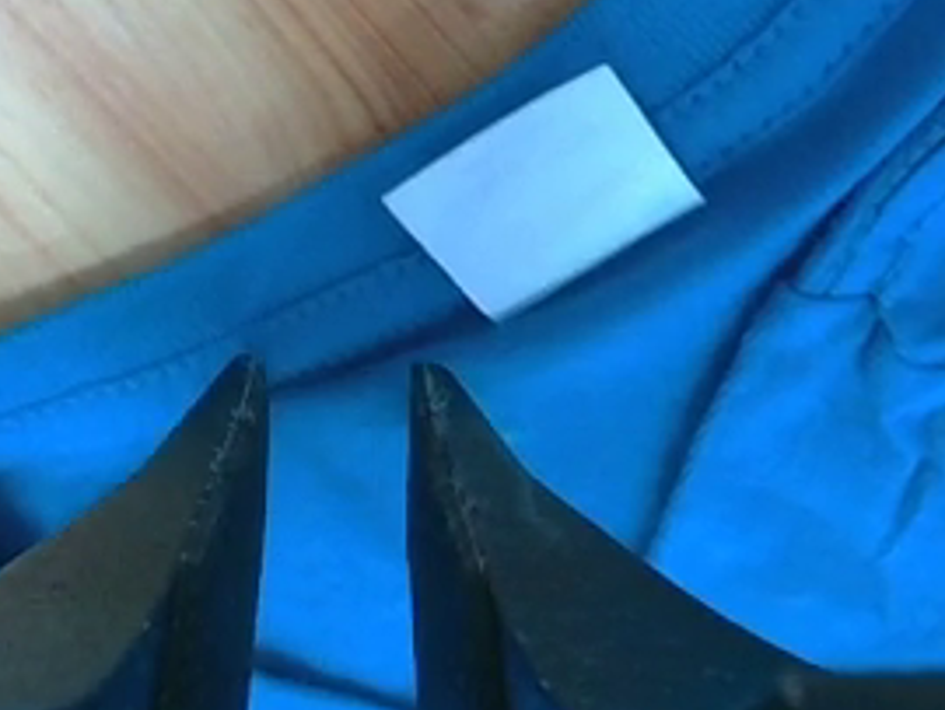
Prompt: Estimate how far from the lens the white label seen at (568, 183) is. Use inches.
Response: 5.4 inches

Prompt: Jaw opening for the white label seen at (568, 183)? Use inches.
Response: 1.0 inches

